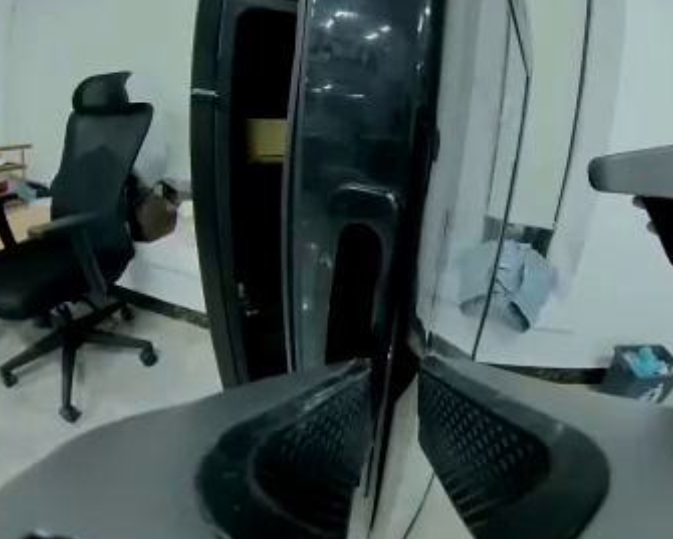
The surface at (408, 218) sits 0.09 m from the camera.
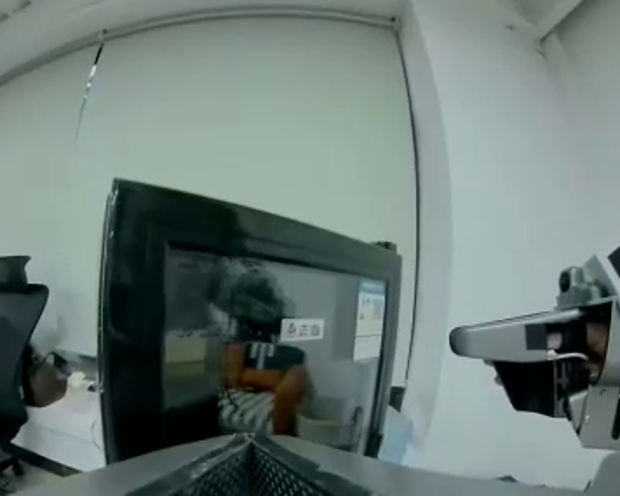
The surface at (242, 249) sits 0.21 m from the camera.
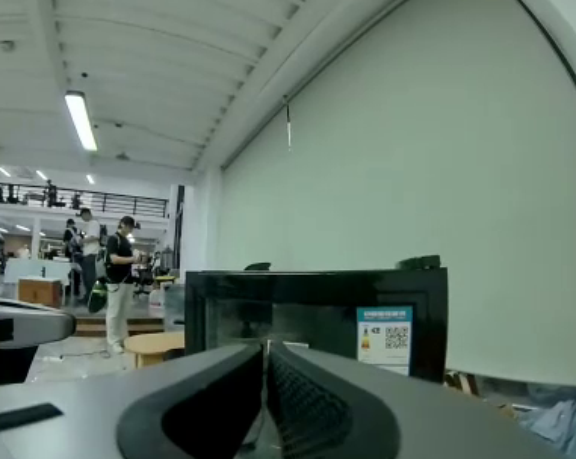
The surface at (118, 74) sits 1.67 m from the camera.
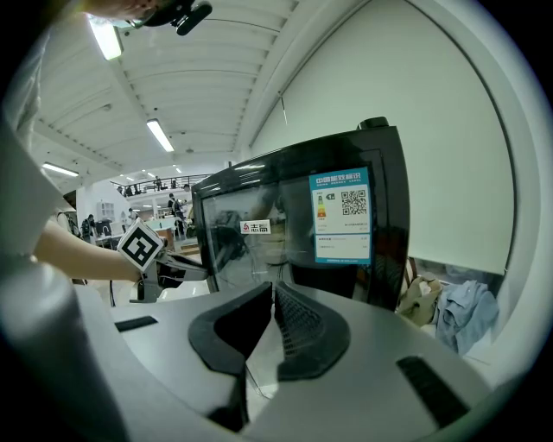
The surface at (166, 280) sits 0.22 m from the camera.
